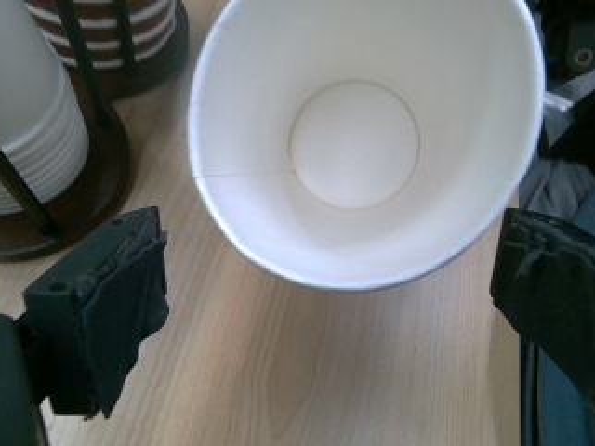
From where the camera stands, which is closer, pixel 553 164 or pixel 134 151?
pixel 134 151

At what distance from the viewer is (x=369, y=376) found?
0.674 feet

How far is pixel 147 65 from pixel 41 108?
92 mm

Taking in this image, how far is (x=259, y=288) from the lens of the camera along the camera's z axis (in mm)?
210

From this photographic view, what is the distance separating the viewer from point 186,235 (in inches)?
8.35

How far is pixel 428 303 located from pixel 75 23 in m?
0.217

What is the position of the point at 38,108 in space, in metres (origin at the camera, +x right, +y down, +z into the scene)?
(-0.100, -0.044, 0.153)

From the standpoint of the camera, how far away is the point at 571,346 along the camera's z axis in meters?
0.073

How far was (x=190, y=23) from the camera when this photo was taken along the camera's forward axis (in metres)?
0.271

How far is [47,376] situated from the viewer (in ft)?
0.213

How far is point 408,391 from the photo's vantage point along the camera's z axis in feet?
0.679

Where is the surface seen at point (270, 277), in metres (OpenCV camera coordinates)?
(-0.014, 0.029, 0.213)

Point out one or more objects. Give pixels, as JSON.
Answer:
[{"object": "cup", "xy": [359, 140]}]

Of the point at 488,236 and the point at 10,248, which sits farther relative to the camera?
the point at 488,236

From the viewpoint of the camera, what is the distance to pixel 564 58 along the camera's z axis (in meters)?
0.129

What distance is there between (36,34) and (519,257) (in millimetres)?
177

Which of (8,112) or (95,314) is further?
(8,112)

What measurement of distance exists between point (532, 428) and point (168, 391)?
0.183 meters
